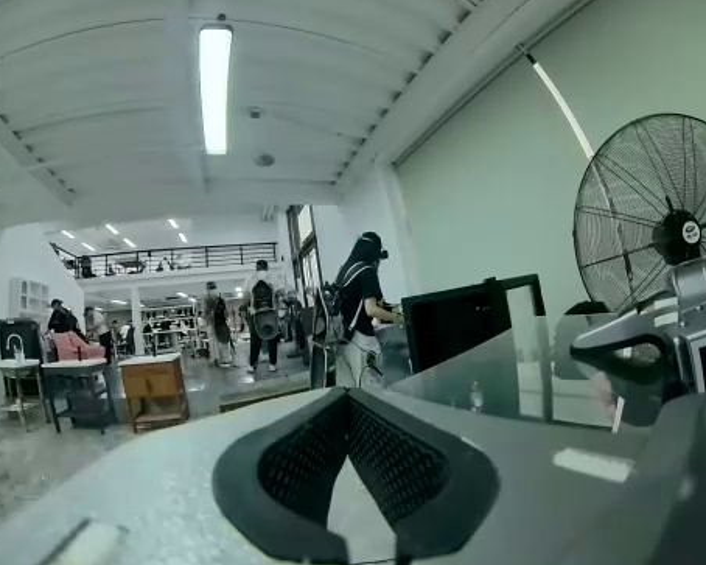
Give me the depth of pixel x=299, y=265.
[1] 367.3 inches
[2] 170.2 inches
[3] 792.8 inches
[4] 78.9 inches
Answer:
2
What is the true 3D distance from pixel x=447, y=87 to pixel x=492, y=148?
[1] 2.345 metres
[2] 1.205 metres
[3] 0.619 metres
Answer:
3
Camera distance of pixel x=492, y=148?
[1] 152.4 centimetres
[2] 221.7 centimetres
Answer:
1
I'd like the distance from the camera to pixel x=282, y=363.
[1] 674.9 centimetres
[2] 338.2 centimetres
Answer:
2
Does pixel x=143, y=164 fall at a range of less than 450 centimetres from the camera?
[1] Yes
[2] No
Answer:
1
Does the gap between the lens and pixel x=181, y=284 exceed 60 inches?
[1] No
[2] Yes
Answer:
2
